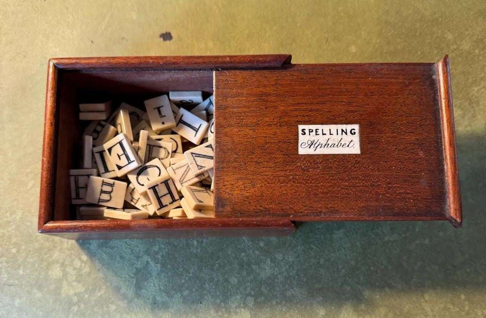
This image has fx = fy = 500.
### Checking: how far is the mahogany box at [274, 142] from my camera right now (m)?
0.245 m from the camera.

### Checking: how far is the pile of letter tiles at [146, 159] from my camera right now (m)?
0.282 m from the camera.

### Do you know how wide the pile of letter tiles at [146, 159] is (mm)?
The pile of letter tiles at [146, 159]: about 83 mm.

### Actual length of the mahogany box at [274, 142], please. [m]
That's around 0.198 m.

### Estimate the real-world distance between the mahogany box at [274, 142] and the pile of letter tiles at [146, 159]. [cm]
7.9 cm or so.

